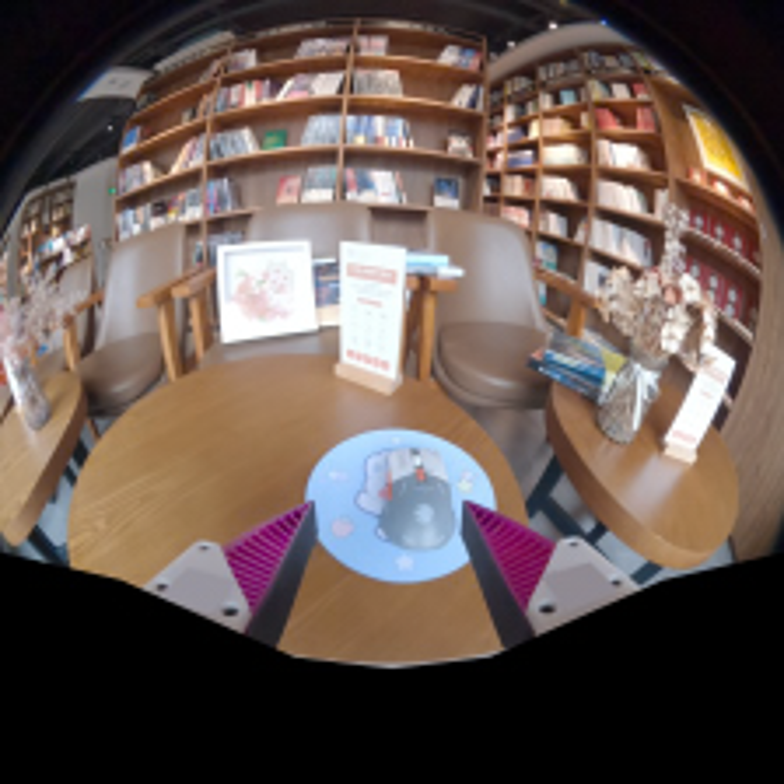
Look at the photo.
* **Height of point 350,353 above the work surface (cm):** 3.8
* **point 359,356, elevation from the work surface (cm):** 3.9
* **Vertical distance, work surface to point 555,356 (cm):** 4.2
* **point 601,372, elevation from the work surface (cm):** 4.3
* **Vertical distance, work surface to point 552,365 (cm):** 2.4
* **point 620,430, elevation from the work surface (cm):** 2.4
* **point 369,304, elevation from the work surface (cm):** 12.7
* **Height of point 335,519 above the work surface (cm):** 0.0
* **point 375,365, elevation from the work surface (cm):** 3.1
